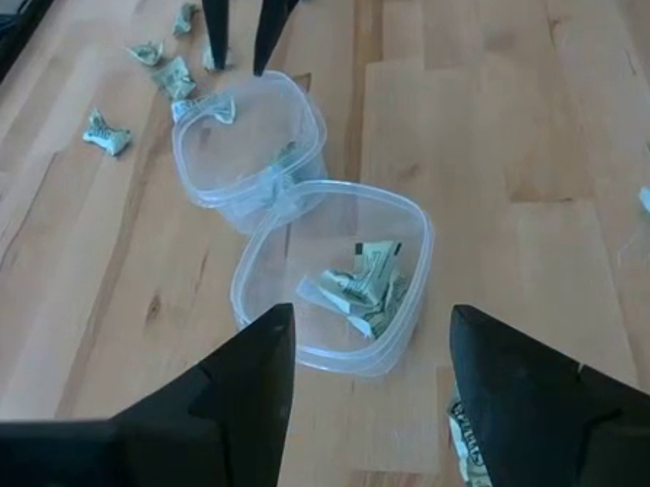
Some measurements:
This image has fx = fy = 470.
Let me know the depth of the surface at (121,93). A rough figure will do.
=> around 43cm
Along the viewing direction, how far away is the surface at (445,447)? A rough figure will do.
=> around 21cm
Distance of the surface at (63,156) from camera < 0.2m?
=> no
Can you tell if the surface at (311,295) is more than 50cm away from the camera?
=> no
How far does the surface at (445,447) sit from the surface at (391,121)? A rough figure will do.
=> around 21cm
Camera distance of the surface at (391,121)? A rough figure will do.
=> around 32cm
